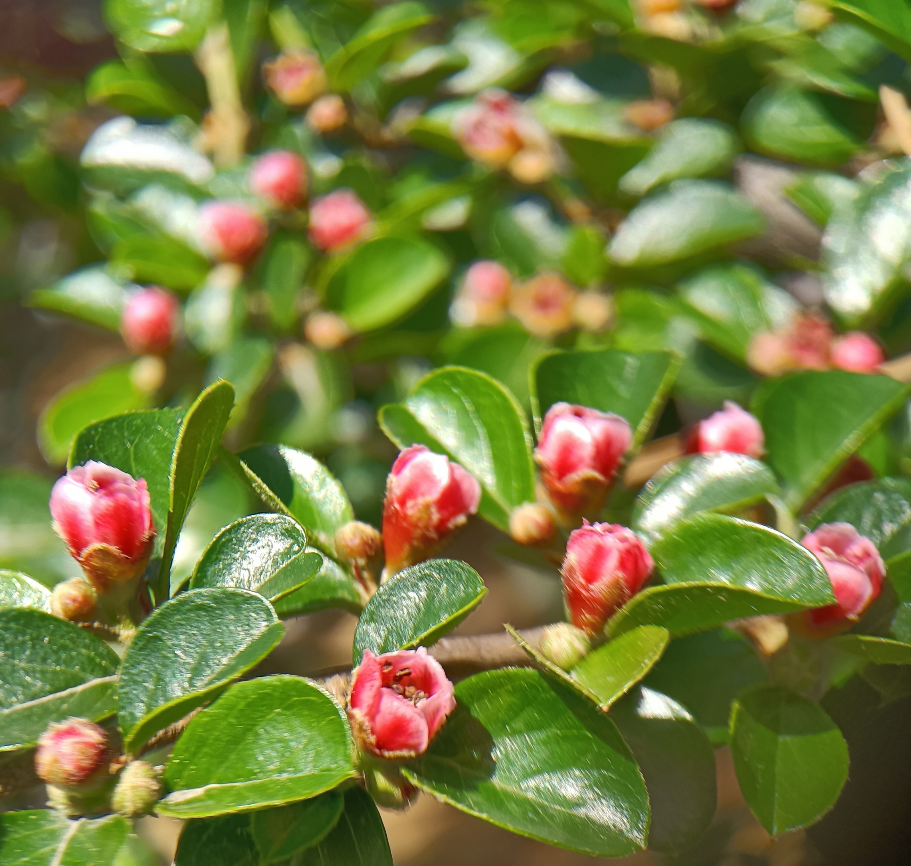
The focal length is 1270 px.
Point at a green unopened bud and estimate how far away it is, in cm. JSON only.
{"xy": [137, 790], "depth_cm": 6.7}
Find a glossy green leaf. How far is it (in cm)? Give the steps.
Location: (259, 748)
Endpoints: (157, 807), (344, 717)
Size in the image = √((344 - 157)² + (807 - 717)²) = 208 px
True size ≈ 1.1 cm
Distance = focal length · true size / size in the image = 1270 · 1.1 / 208 = 6.7 cm
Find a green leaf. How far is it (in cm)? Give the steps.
Location: (536, 765)
Endpoints: (447, 721), (648, 820)
Size in the image = √((648 - 447)² + (820 - 721)²) = 224 px
True size ≈ 1.2 cm
Distance = focal length · true size / size in the image = 1270 · 1.2 / 224 = 6.8 cm
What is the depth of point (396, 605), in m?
0.072
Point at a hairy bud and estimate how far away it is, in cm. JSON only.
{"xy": [104, 522], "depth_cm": 7.3}
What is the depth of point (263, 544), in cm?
7.3
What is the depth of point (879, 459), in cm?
9.6
